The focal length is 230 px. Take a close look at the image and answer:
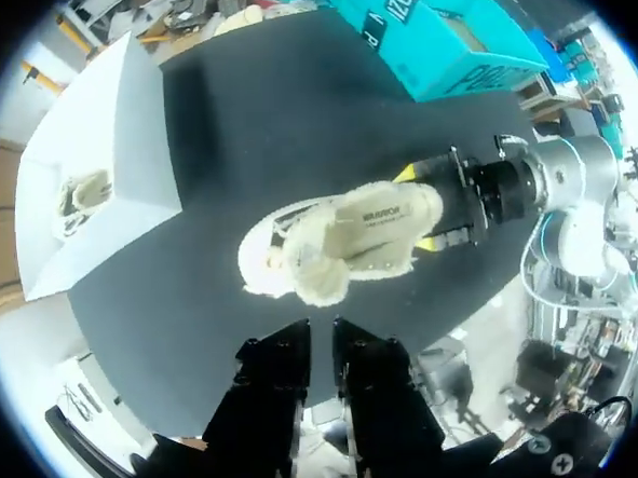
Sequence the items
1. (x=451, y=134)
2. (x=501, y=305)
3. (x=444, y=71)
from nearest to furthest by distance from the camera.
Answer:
(x=444, y=71) < (x=451, y=134) < (x=501, y=305)

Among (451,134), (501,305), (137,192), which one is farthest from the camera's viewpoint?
(501,305)

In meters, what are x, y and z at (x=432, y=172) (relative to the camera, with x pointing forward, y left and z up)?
(0.257, -0.144, 0.085)

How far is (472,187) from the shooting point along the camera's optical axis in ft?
0.773

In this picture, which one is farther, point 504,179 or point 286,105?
point 286,105

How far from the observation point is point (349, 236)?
0.918ft

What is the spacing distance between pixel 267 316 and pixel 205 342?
10.9 centimetres

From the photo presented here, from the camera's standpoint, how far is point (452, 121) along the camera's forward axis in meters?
0.318

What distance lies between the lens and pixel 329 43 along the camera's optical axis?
0.962ft

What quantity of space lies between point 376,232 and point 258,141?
0.200 m

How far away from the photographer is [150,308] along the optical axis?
0.273 metres

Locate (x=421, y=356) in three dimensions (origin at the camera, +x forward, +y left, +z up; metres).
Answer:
(0.914, -0.491, -0.566)

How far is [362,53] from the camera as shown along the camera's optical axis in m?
0.299

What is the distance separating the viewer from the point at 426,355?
899 millimetres

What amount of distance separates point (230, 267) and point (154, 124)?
0.238 m

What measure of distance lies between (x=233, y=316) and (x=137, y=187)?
0.683 ft

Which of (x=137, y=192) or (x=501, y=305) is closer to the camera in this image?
(x=137, y=192)

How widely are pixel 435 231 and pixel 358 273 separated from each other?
0.447 ft

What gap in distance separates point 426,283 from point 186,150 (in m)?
0.412

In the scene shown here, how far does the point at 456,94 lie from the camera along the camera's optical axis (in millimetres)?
306

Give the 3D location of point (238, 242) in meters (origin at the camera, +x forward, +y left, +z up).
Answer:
(0.288, 0.106, -0.004)

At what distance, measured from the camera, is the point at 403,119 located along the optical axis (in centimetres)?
30.8

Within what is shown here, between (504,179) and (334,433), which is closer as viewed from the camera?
(504,179)
